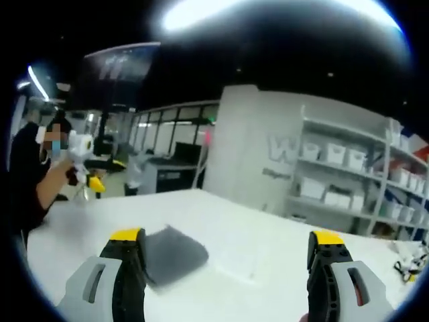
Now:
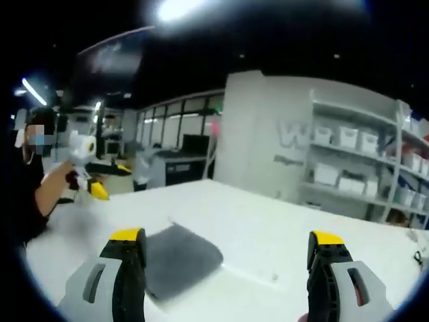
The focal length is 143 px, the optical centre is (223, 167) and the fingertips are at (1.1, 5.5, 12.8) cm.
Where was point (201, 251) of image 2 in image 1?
[191, 248]
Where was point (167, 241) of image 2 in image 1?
[163, 239]
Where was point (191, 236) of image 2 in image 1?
[182, 236]
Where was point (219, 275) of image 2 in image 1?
[205, 270]
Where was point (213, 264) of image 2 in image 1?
[200, 260]
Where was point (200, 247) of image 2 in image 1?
[189, 246]
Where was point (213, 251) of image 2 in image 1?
[201, 249]
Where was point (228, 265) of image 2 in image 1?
[213, 262]
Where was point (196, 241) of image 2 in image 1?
[186, 241]
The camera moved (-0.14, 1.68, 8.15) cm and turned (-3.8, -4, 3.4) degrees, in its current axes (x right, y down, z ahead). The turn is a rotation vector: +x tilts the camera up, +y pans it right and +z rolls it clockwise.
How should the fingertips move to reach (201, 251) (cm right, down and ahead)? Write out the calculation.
Same point in image 1: (191, 248)
Lens distortion: too large to triangulate
Estimated depth ≈ 28.6 cm
Right of the camera ≈ -5.1 cm
Down from the camera ≈ 19.3 cm
Offset = (right, down, depth) − fingertips = (-5.1, 19.3, 28.6) − (1.1, 5.5, 12.8) = (-6.2, 13.8, 15.8) cm
Would closing now pinch that exact spot? no
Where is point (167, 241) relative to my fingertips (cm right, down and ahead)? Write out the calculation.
Same point in image 1: (163, 239)
Lens distortion: too large to triangulate
Estimated depth ≈ 28.8 cm
Right of the camera ≈ -13.2 cm
Down from the camera ≈ 17.5 cm
Offset = (right, down, depth) − fingertips = (-13.2, 17.5, 28.8) − (1.1, 5.5, 12.8) = (-14.3, 12.0, 16.0) cm
Would closing now pinch that exact spot? no
